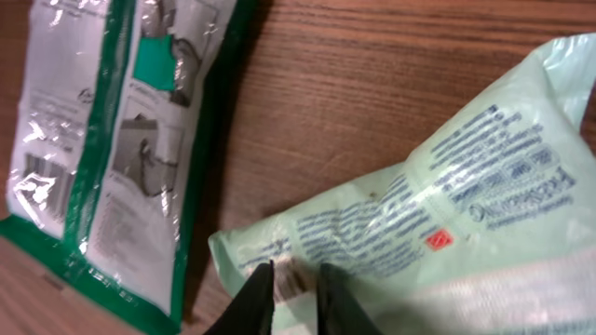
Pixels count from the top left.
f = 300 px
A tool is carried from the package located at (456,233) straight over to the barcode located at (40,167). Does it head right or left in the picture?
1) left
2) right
1
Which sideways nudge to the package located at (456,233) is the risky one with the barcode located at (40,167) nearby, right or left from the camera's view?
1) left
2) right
1
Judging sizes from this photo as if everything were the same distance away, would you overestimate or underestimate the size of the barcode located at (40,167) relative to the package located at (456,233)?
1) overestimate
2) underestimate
2
